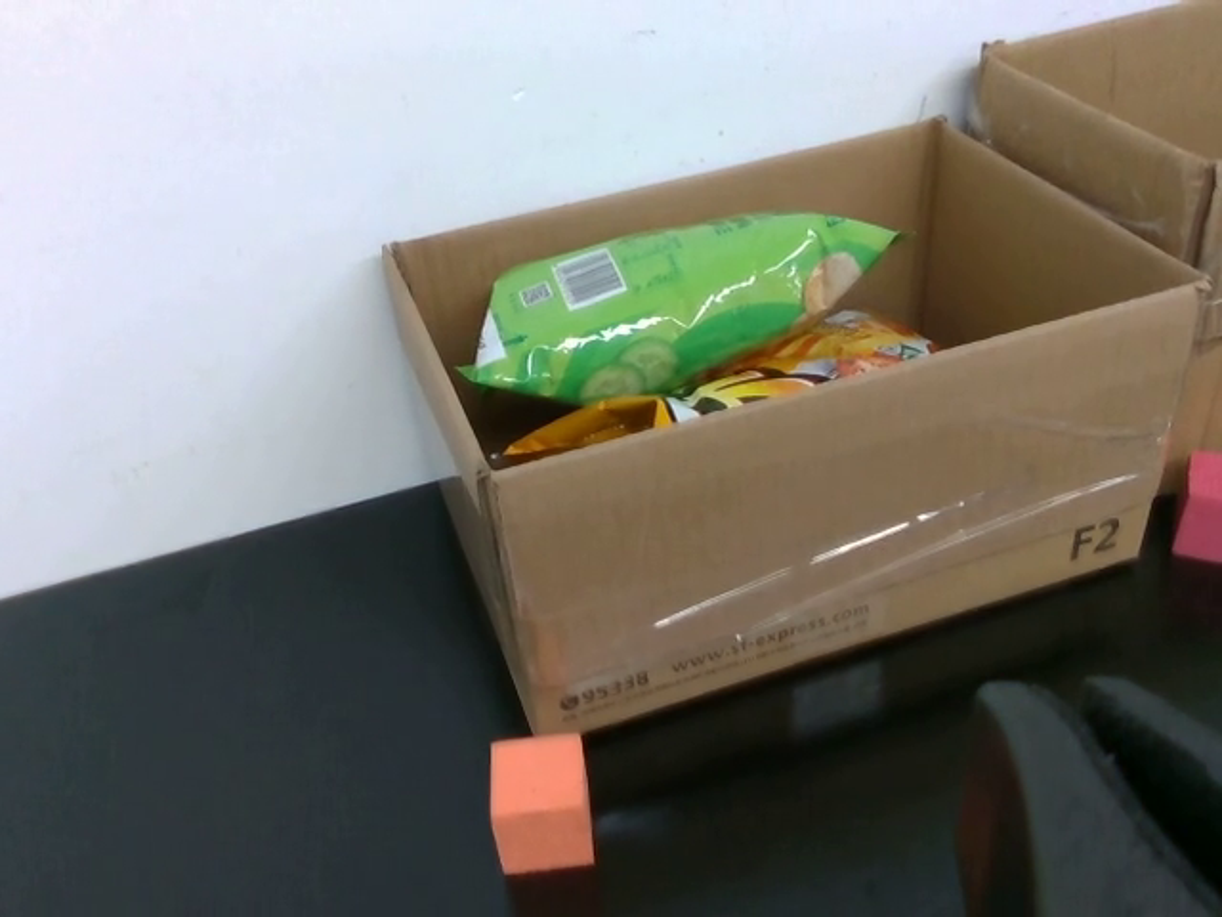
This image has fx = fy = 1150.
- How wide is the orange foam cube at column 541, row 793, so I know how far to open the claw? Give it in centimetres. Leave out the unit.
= 3.8
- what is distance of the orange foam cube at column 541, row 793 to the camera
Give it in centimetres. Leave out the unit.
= 45.1
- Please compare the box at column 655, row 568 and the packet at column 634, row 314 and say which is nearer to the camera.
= box
